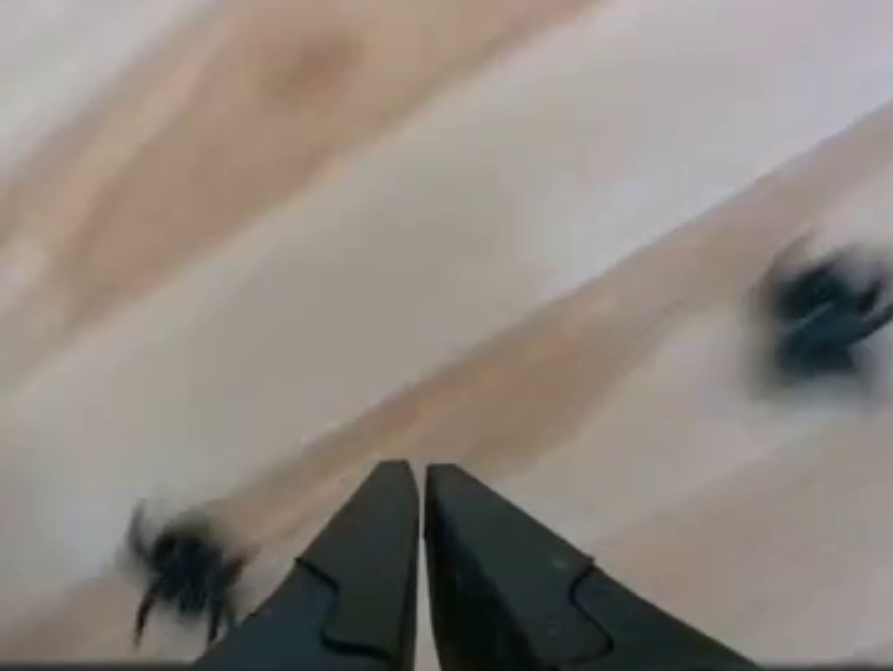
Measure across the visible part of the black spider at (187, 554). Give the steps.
Physical size ≈ 2.3 cm
Opposite edges: (187, 516), (187, 620)
Size in pixels = 620 - 516 = 104 px
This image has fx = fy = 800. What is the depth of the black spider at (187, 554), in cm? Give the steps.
Distance from the camera = focal length * physical size / size in pixels = 800 * 2.3 / 104 = 17.7 cm
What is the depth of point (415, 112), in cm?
15.4
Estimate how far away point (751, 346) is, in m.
0.150
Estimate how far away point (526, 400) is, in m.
0.158
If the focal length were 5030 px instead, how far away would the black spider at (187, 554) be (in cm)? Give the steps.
Distance from the camera = focal length * physical size / size in pixels = 5030 * 2.3 / 104 = 111.2 cm
